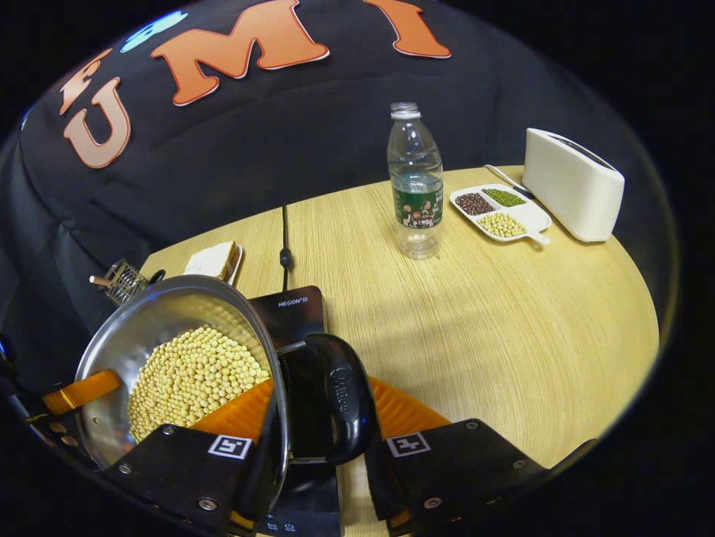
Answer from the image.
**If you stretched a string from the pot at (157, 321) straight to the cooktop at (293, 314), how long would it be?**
About 5.8 inches.

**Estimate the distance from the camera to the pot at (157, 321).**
About 6.8 inches.

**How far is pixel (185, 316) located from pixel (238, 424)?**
About 6.5 inches.

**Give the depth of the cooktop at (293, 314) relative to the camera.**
About 9.0 inches.

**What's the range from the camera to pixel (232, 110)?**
About 13.7 inches.

